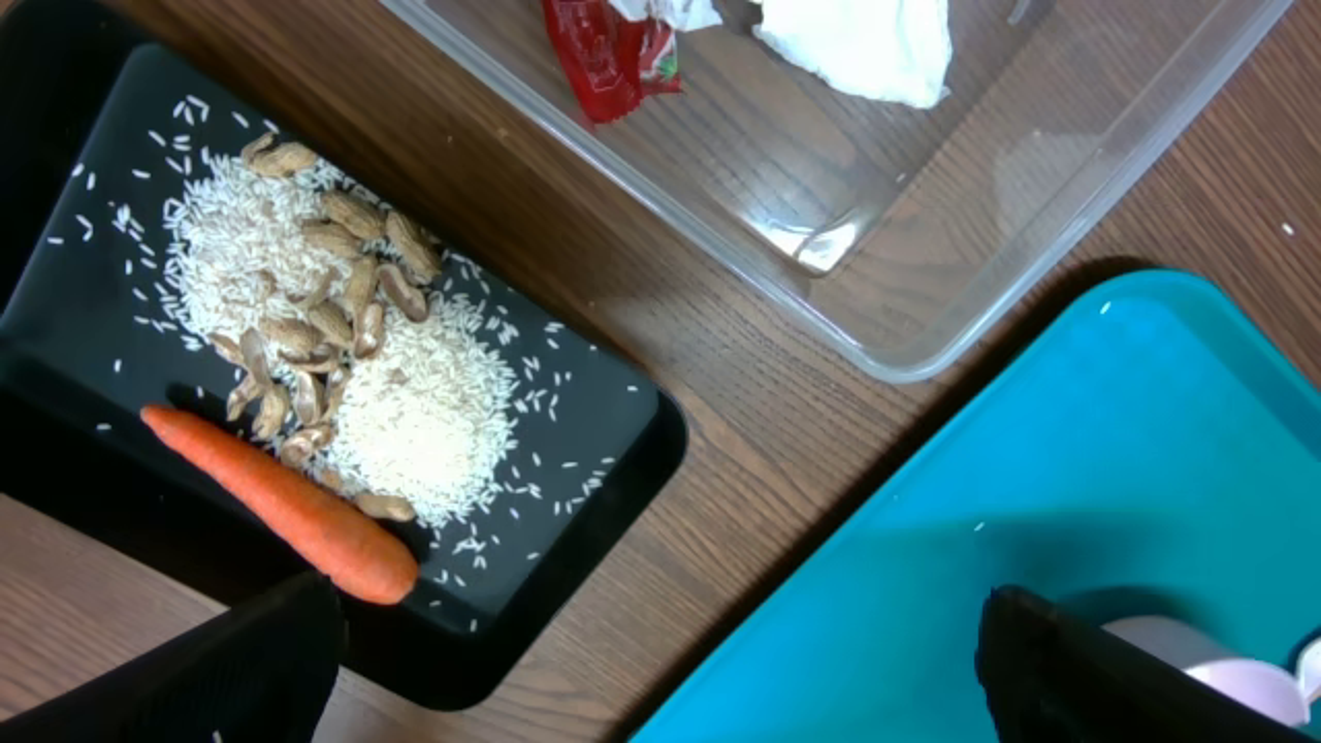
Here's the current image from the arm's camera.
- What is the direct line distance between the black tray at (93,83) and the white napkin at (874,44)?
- 29.1 centimetres
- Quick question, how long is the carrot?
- 12.9 centimetres
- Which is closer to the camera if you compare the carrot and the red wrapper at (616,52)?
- the red wrapper
